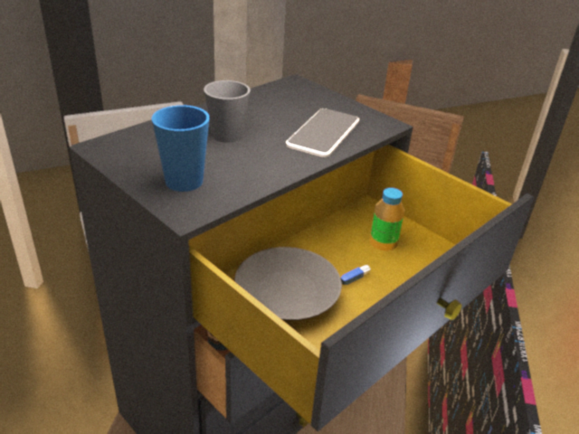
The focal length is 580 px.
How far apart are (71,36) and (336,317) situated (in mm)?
2073

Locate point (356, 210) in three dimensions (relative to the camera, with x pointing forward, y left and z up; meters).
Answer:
(1.064, -0.124, 0.012)

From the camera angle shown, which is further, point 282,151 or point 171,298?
point 282,151

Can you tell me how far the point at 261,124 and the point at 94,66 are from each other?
74.96 inches

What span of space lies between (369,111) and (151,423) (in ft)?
2.35

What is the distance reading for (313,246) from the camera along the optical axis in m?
0.97

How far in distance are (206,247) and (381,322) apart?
0.30 meters

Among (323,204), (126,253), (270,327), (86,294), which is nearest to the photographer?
(270,327)

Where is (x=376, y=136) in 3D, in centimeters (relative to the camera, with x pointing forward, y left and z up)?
(96.5, -14.5, 13.5)

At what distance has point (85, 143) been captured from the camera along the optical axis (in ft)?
2.93

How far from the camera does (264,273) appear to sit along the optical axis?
0.90 metres

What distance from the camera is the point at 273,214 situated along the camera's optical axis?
36.39 inches

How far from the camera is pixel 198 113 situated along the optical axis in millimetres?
787

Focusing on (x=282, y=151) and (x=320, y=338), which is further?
(x=282, y=151)

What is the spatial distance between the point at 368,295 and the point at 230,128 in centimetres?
33.3

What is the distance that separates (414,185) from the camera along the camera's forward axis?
1.01 metres

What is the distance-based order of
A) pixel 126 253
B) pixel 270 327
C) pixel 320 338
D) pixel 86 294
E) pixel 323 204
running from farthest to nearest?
pixel 86 294 > pixel 323 204 > pixel 126 253 > pixel 320 338 > pixel 270 327

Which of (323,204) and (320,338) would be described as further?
(323,204)

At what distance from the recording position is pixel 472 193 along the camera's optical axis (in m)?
0.93

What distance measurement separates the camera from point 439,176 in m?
0.97

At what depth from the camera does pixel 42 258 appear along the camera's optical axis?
105.98 inches

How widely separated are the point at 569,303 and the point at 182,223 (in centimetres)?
239.9

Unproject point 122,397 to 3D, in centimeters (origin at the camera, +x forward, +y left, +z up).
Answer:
(119.2, 34.3, -37.1)
